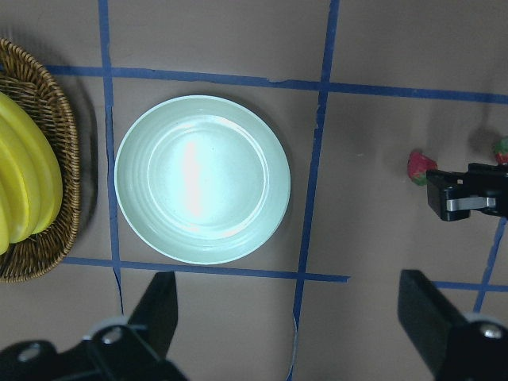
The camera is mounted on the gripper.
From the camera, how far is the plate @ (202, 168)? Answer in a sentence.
I'd estimate 42.8 centimeters.
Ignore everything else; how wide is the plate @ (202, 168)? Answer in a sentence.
It's about 19.6 centimeters across.
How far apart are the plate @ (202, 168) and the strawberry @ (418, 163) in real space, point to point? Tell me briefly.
Approximately 24.3 centimeters.
